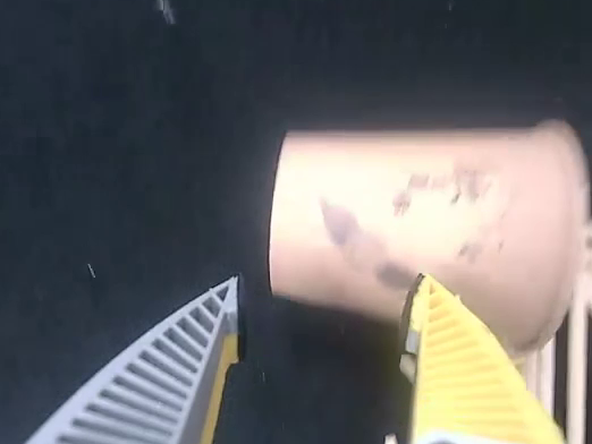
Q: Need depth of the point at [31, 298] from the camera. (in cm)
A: 20.4cm
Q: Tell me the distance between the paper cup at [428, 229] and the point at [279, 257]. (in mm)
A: 45mm
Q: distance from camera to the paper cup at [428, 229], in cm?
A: 14.5cm
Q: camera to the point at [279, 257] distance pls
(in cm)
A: 15.7cm
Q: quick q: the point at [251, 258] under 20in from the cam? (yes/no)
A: Yes
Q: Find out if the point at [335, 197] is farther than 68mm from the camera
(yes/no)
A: Yes
